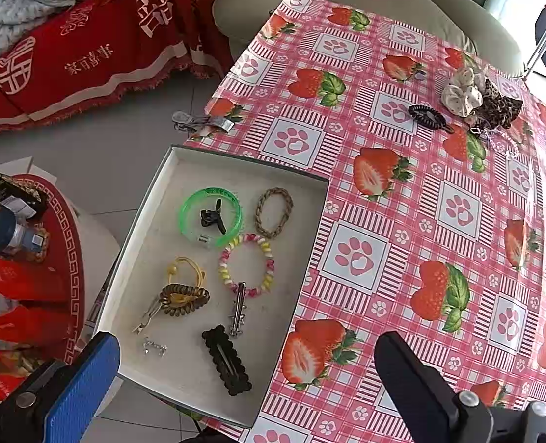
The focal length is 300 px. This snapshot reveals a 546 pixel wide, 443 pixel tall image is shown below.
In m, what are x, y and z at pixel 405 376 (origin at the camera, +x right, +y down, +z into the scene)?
(0.044, 0.049, 0.082)

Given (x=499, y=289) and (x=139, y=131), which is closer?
(x=499, y=289)

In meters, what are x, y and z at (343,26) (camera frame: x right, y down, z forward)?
(0.151, -0.397, 0.510)

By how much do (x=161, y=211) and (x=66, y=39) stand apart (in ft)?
3.312

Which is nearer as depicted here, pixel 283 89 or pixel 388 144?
pixel 388 144

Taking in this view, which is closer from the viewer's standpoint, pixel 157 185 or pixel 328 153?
pixel 157 185

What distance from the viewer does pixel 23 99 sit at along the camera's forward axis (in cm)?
90.7

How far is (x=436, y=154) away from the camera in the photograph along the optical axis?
1.305 ft

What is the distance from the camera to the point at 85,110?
1079 mm

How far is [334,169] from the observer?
39.2 centimetres

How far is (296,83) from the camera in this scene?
44.9 cm

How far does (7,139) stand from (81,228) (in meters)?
1.229

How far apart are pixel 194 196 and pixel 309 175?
142 mm

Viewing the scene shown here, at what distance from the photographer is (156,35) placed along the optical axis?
0.828 meters

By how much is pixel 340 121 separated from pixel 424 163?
0.136 m

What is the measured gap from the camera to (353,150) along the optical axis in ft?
1.317

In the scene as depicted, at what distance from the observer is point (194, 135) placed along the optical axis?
424mm
